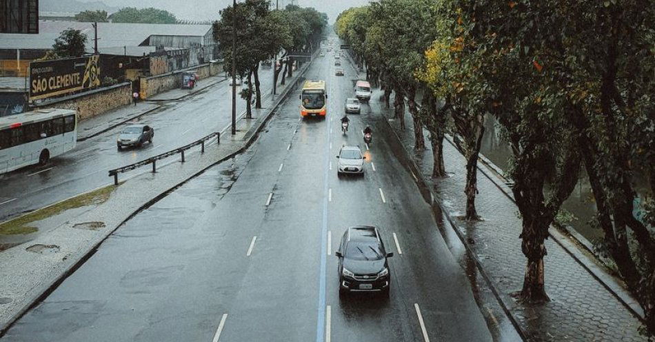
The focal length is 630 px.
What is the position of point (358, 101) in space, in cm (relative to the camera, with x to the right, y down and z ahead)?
(319, -720, 6506)

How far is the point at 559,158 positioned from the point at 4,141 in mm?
29858

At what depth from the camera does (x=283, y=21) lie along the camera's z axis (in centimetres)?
7806

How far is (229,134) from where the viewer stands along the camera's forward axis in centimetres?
5094

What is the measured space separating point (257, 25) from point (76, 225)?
34.2m

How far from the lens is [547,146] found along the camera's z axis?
54.0ft

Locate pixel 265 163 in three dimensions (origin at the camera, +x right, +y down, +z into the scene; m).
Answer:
(-3.96, -0.46, 39.72)

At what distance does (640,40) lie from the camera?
1077 centimetres

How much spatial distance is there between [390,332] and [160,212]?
1510cm

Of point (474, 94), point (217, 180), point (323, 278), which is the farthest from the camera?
point (217, 180)

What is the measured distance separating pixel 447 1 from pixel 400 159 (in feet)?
87.6

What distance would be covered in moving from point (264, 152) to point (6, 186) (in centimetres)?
1654

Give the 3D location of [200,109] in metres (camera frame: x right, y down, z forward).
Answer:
(-13.39, -6.42, 65.88)

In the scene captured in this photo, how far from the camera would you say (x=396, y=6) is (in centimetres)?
4084

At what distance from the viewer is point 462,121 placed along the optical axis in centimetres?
2645

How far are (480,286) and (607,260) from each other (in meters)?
4.89

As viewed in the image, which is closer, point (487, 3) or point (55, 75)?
point (487, 3)

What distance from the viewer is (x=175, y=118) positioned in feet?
196

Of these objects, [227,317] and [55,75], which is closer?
[227,317]

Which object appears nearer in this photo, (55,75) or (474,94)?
(474,94)

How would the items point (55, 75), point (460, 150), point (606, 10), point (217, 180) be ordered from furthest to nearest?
point (55, 75) → point (217, 180) → point (460, 150) → point (606, 10)

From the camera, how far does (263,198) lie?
30766 millimetres

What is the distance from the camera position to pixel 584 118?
11906 mm
